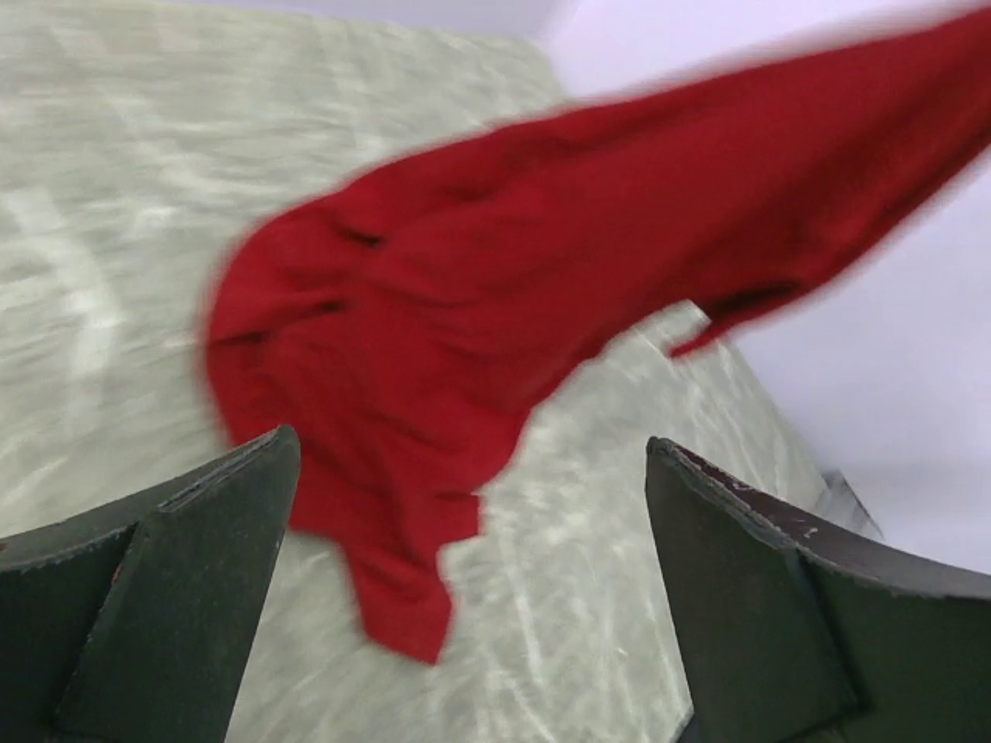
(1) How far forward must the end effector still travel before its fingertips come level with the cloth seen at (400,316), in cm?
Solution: 18.1cm
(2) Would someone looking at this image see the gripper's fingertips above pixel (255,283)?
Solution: no
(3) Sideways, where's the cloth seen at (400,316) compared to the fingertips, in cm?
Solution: left 5.3cm
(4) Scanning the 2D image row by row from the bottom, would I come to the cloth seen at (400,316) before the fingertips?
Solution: no
